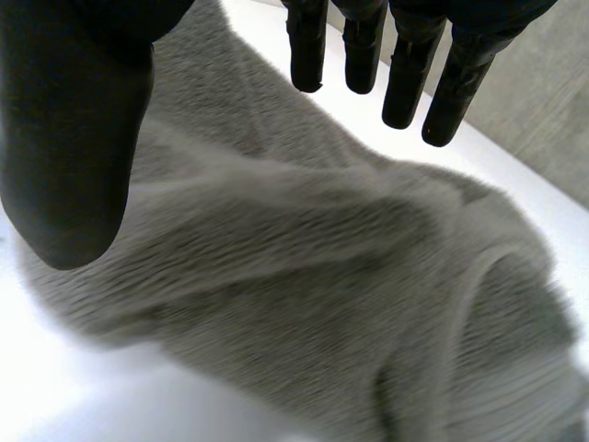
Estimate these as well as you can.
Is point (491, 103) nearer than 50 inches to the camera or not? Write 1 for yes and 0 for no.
1
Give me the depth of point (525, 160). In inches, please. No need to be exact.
about 23 inches
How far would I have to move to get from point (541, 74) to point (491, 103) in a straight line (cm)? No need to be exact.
about 8 centimeters
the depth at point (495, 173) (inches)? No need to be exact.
about 21 inches
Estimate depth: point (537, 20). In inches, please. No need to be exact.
about 22 inches
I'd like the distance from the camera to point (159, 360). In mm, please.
about 275 millimeters
